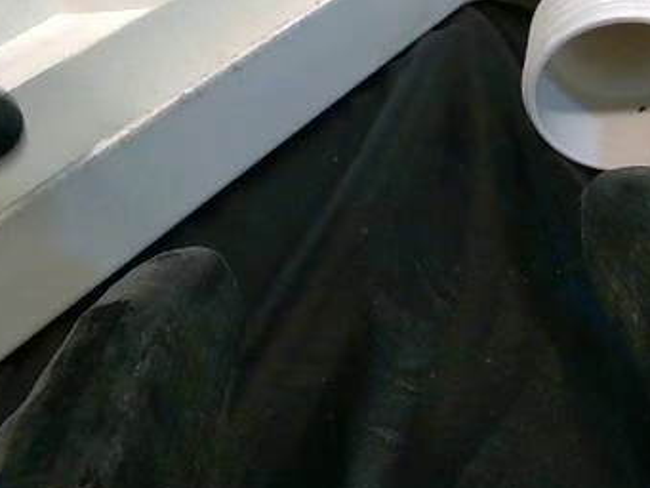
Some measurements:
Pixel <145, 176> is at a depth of 6.7 in.
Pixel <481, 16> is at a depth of 9.2 in.
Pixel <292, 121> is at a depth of 7.7 in.
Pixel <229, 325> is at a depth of 3.8 in.
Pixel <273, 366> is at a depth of 5.8 in.
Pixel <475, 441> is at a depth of 5.1 in.
